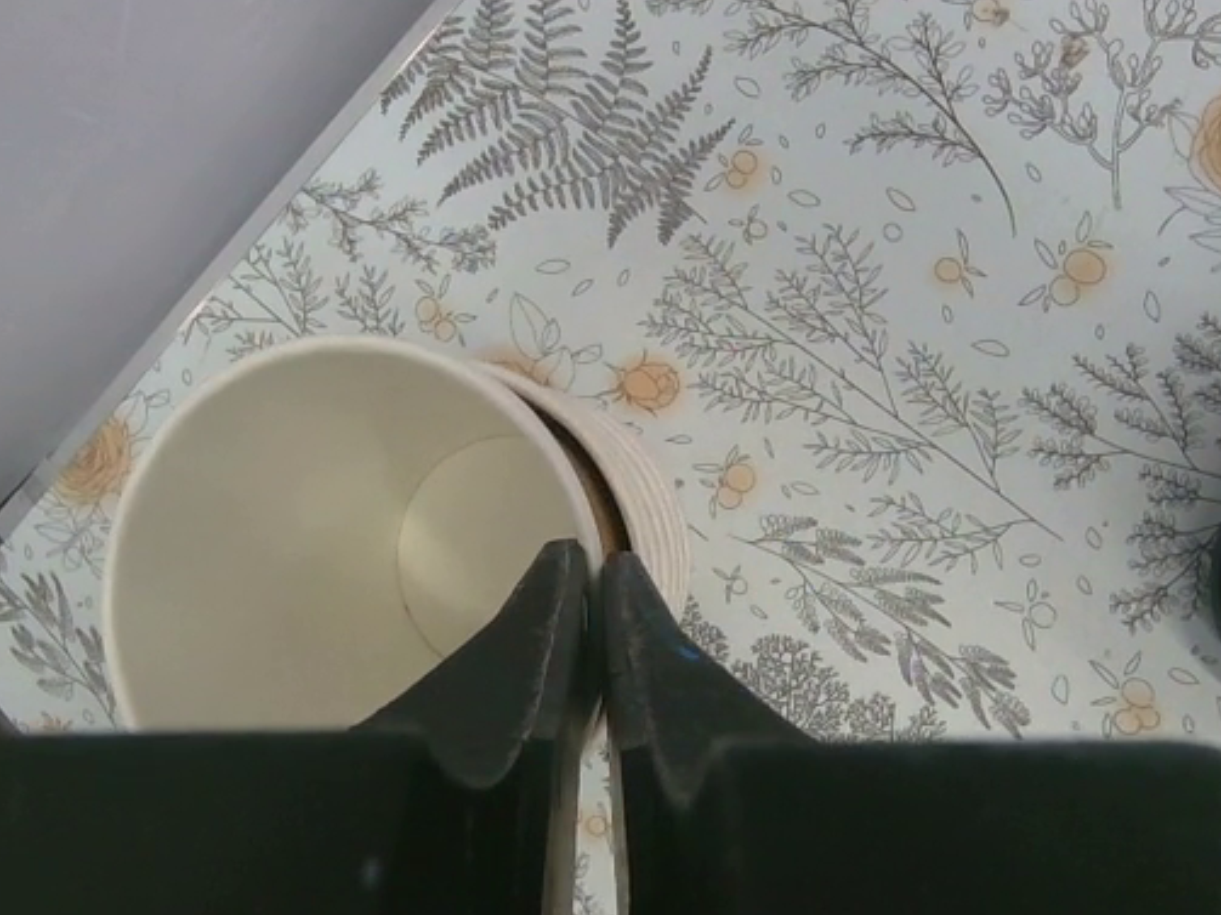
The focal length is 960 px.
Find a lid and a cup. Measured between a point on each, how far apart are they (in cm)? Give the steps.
Lid: at (100, 61), depth ≈ 29.9 cm
Cup: at (343, 508), depth ≈ 20.7 cm
Gap across the image ≈ 17.1 cm
Depth gap = 29.9 − 20.7 = 9.2 cm
Straight-line distance = √(gap across the image² + depth gap²) = √(17.1² + 9.2²) = 19.4 cm
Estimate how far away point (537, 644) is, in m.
0.102
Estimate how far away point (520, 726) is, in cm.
8.0
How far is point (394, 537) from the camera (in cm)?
22.7
